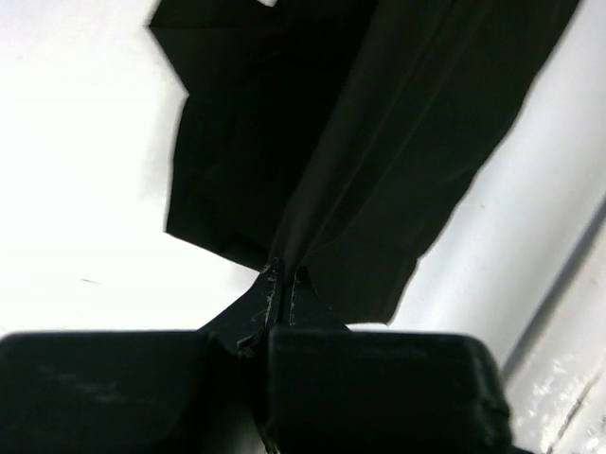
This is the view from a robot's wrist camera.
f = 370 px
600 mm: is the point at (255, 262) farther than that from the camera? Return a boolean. false
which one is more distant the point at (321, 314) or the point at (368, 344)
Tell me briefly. It's the point at (321, 314).
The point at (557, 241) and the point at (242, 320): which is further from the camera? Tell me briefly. The point at (557, 241) is further away.
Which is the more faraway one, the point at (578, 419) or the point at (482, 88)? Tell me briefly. The point at (578, 419) is further away.
